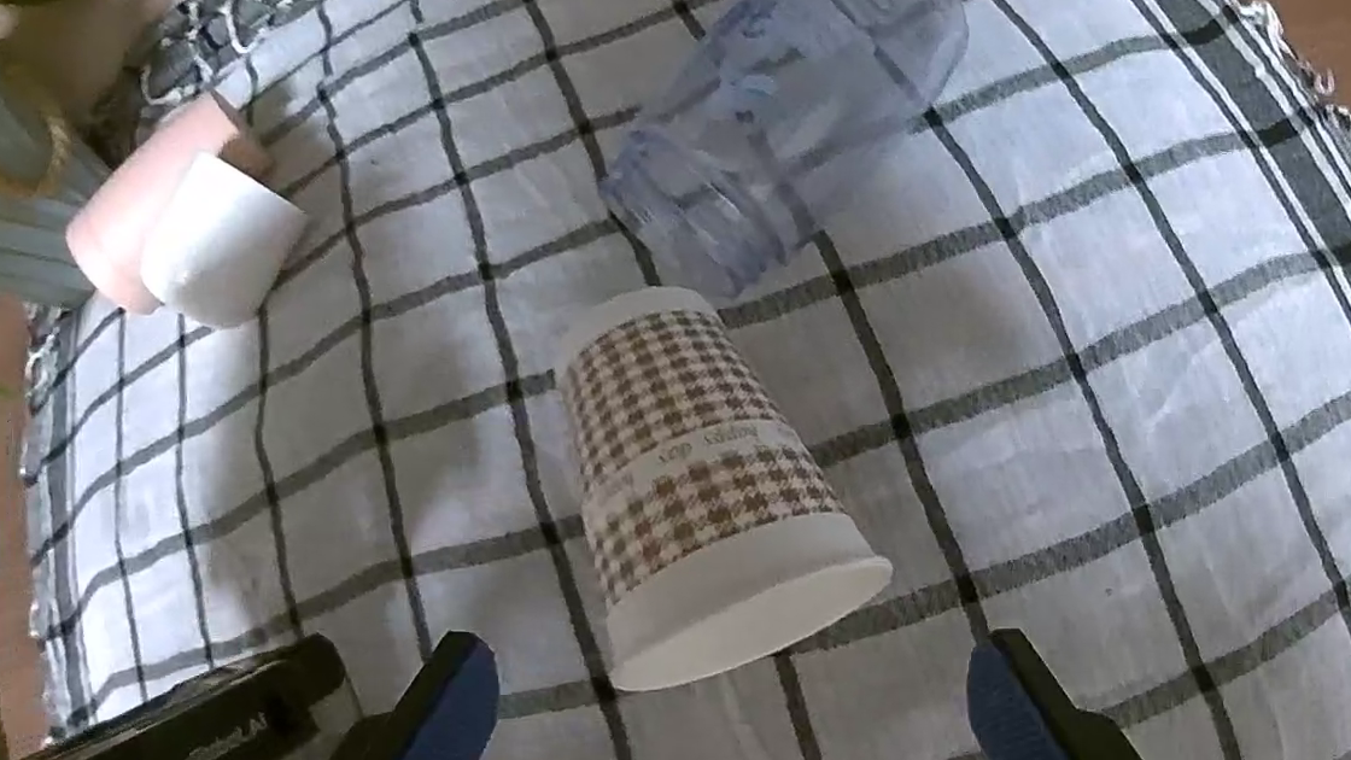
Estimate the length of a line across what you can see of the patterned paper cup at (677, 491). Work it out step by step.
True span ≈ 5.7 cm
Endpoints: (591, 552), (783, 419)
Apparent span = √((783 - 591)² + (552 - 419)²) = 234 px
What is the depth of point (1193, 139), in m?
0.223
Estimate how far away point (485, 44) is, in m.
0.302
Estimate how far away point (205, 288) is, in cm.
25.2
